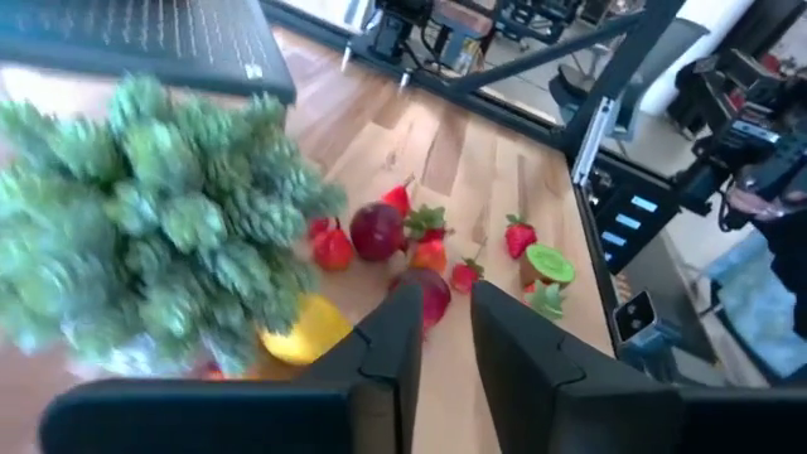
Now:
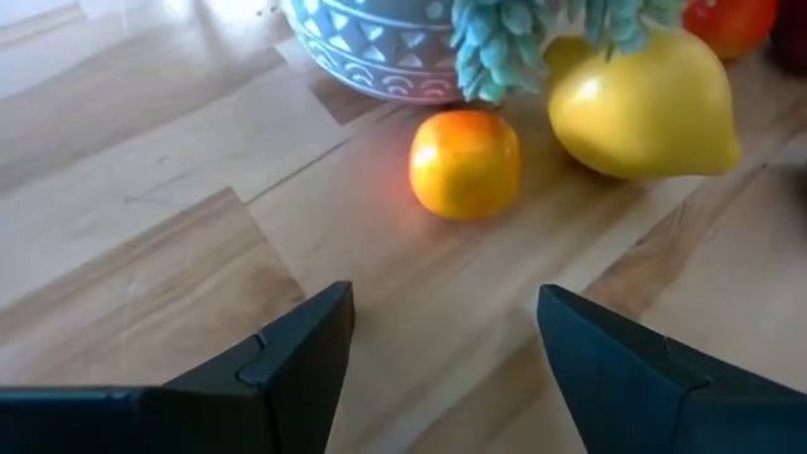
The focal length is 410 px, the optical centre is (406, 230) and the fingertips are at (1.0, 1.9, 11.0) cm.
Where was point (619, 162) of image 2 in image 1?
[300, 359]
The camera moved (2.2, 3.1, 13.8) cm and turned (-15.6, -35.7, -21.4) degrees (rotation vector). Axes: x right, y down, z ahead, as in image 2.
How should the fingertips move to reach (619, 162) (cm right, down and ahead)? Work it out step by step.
Same point in image 1: (300, 359)
Lens distortion: small
Without the rotation = (300, 359) rotated by (15.6, 35.7, 21.4) degrees = (541, 246)
Disparity in y = 246 - 162 = 84 px
Pixels from centre = 246 - 230 = 16 px
Depth = (focal length × move down - pixels from centre × move ahead) / disparity = (410 × 3.1 - 16 × 13.8) / 84 = (1271 - 220.8) / 84 = 1050.2 / 84 = 12.5 cm
Right of the camera = (x - centre x) × depth / focal length = (619 - 406) × 12.5 / 410 = 6.5 cm
Down from the camera = (y - centre y) × depth / focal length = (162 - 230) × 12.5 / 410 = -2.1 cm
Offset = (right, down, depth) - fingertips = (6.5, -2.1, 12.5) - (1.0, 1.9, 11.0) = (5.5, -4.0, 1.5) cm
Is that point where the fingertips would close? no
